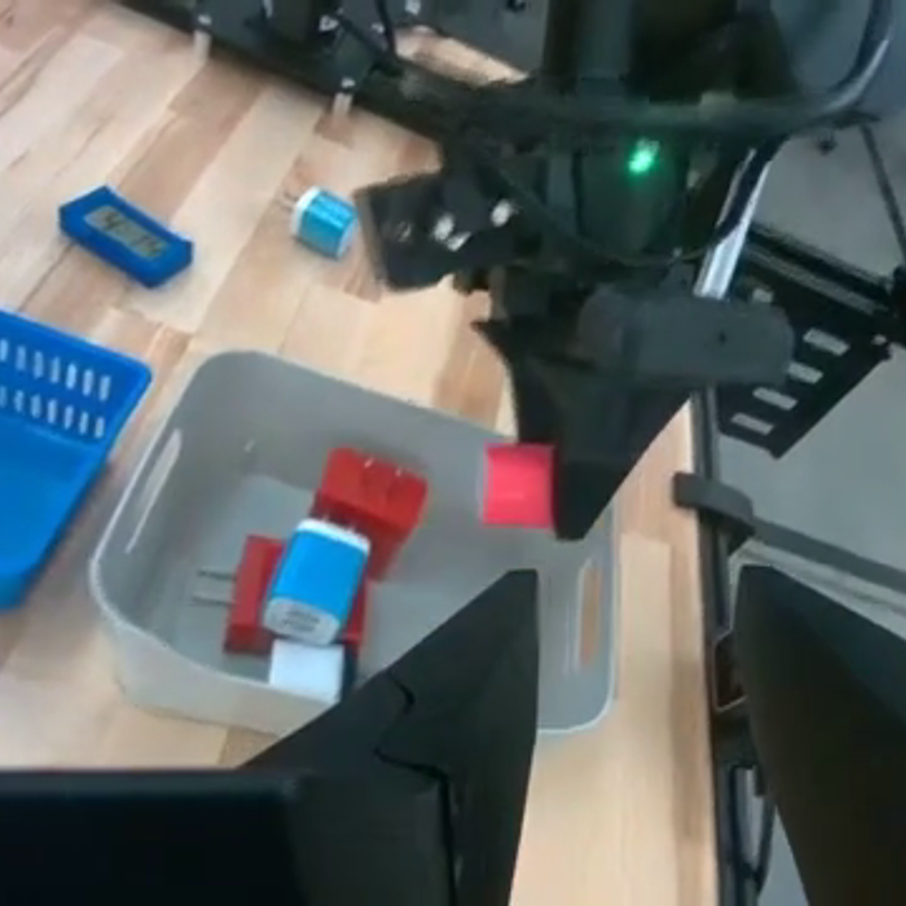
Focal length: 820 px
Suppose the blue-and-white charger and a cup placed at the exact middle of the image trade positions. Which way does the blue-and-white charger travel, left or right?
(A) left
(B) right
B

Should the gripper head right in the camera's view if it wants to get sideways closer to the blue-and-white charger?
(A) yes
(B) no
B

